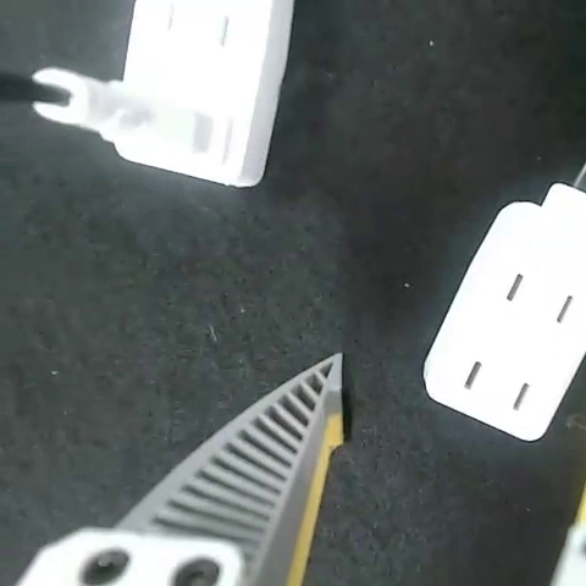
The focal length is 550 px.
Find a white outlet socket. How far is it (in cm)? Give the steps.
Position in the image: (525, 320)
Endpoints: (476, 419), (583, 192)
Apparent size = √((583 − 476)² + (419 − 192)²) = 251 px
Physical size ≈ 5.7 cm
Distance from the camera = focal length × physical size ÷ apparent size = 550 × 5.7 ÷ 251 = 12.5 cm
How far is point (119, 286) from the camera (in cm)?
14.8
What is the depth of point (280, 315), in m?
0.146
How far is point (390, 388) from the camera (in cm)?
14.7
